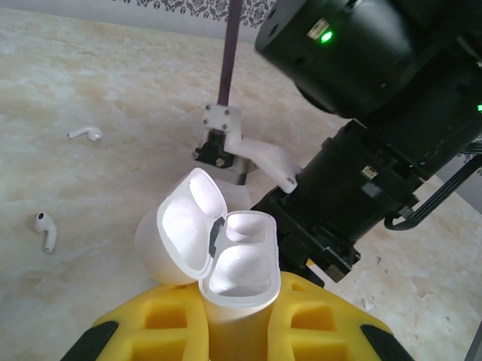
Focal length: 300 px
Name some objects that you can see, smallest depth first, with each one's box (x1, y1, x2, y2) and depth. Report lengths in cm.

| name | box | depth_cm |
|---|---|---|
| white wireless earbud | [35, 212, 56, 253] | 23.4 |
| white wireless earbud | [68, 126, 102, 141] | 32.4 |

